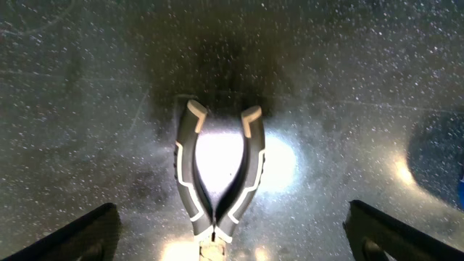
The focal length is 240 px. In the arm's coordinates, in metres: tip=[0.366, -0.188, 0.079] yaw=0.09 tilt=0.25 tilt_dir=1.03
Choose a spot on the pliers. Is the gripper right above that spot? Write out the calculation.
Pliers: pixel (186, 168)
Spot straight below the gripper: (219, 157)
Gap right in the picture ~ -0.021 m
Gap up in the picture ~ 0.000 m
Picture right, in the arm's axes = (cos(yaw), sin(yaw)) = (cos(0.09), sin(0.09)) = (0.996, 0.090)
Picture up, in the arm's axes = (-sin(yaw), cos(yaw)) = (-0.090, 0.996)
Move = gap right * picture right + gap up * picture up = -0.021 * (0.996, 0.090) + 0.000 * (-0.090, 0.996) = (-0.021, -0.002) m
Goal = tip + move = (0.366, -0.188) + (-0.021, -0.002) = (0.345, -0.190) m
Length of the move = sqrt((-0.021)**2 + (-0.002)**2) = 0.021 m
Lined up (within 0.02 m)? 0.021 >= 0.02, so no
